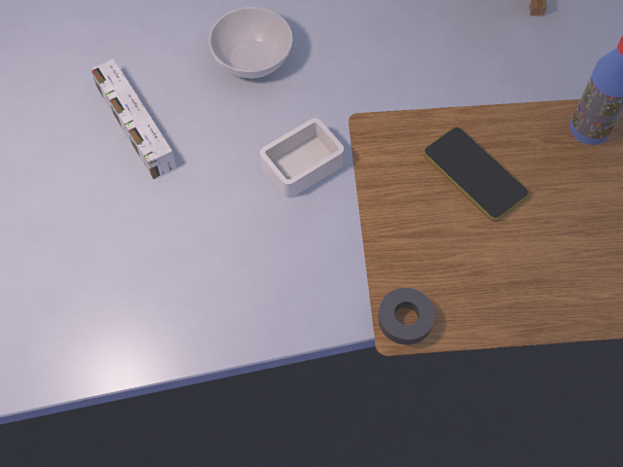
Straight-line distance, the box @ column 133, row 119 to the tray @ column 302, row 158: 24 cm.
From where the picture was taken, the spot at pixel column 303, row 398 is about 204 cm away.
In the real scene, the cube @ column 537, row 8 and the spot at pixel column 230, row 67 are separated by 49 cm, point to point.
